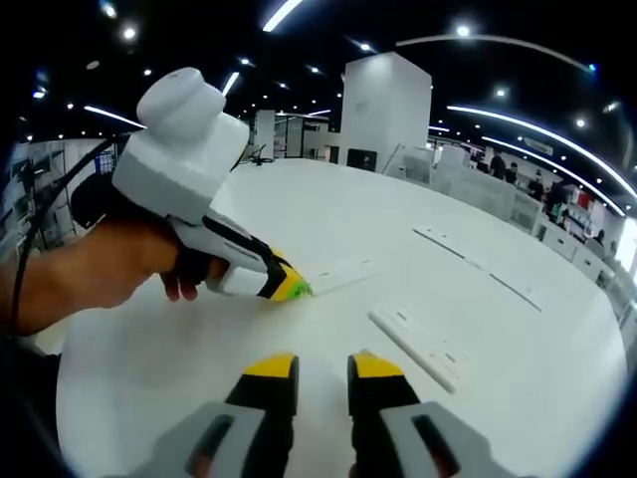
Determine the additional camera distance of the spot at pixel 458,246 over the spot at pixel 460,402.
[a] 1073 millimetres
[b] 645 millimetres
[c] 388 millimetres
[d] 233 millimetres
d
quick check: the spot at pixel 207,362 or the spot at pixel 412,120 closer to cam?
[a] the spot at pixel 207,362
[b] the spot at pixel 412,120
a
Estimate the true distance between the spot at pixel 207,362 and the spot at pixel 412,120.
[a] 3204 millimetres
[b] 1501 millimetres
a
